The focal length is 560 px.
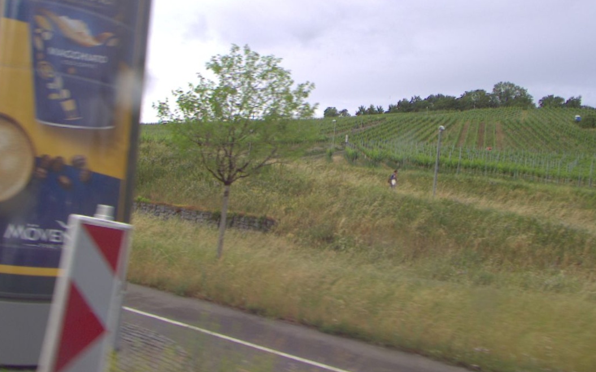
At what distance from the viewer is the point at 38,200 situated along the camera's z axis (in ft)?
13.6

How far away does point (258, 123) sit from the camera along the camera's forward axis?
13132mm

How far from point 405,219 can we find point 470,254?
12.3ft

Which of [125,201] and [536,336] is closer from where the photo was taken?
[125,201]

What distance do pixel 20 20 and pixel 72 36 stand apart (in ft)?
1.22

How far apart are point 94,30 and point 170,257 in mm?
8360

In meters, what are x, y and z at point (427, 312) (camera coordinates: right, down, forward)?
(2.23, 2.09, 9.44)

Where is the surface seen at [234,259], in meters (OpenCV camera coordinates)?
(-1.57, 1.75, 13.68)

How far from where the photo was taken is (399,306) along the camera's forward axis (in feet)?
34.0

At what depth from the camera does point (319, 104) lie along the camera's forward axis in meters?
13.4

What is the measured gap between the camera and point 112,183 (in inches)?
178

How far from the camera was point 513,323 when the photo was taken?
889 centimetres

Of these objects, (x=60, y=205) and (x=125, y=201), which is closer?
(x=60, y=205)

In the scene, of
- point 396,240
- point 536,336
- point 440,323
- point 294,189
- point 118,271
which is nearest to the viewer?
point 118,271

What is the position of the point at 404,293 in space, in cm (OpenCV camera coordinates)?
(209, 203, 1075)

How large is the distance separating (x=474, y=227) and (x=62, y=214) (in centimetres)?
2124

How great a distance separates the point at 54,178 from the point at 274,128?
26.9 feet

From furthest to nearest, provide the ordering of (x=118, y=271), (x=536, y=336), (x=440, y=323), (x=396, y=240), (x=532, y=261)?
(x=396, y=240) → (x=532, y=261) → (x=440, y=323) → (x=536, y=336) → (x=118, y=271)

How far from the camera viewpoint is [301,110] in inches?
535

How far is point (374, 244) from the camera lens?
21718 mm

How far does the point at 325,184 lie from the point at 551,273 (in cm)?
1158

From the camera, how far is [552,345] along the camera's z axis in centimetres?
790

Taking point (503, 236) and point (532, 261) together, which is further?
point (503, 236)
